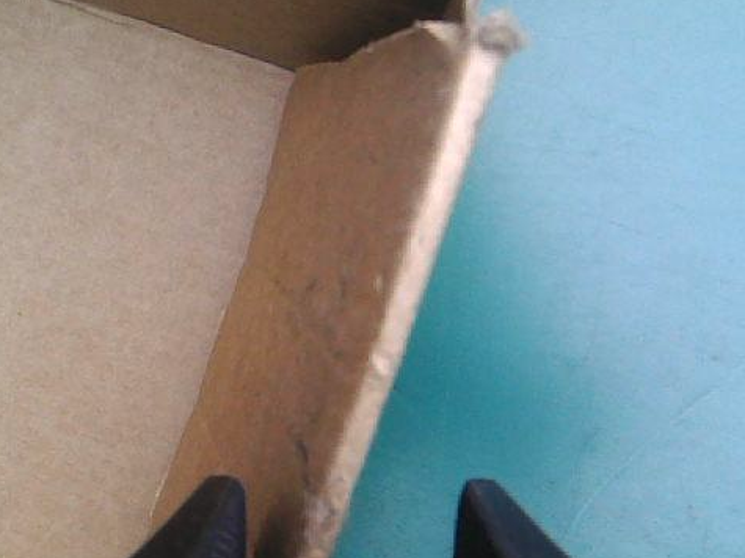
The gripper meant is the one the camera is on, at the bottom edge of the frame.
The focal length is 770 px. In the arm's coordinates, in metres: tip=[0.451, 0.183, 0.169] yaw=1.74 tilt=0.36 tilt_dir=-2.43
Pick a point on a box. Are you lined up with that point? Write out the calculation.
Box: at (143, 218)
Spot straight below the gripper: (350, 533)
Error right in the picture ≈ -0.070 m
Error up in the picture ≈ 0.056 m
Picture right, in the arm's axes = (cos(yaw), sin(yaw)) = (cos(1.74), sin(1.74)) = (-0.168, 0.986)
Picture up, in the arm's axes = (-sin(yaw), cos(yaw)) = (-0.986, -0.168)
Move = error right × picture right + error up × picture up = -0.070 × (-0.168, 0.986) + 0.056 × (-0.986, -0.168) = (-0.043, -0.078) m
Goal = tip + move = (0.451, 0.183) + (-0.043, -0.078) = (0.408, 0.105) m
Length of the move = √((-0.043)² + (-0.078)²) = 0.089 m
Lined up (within 0.02 m)? 0.089 ≥ 0.02, so no
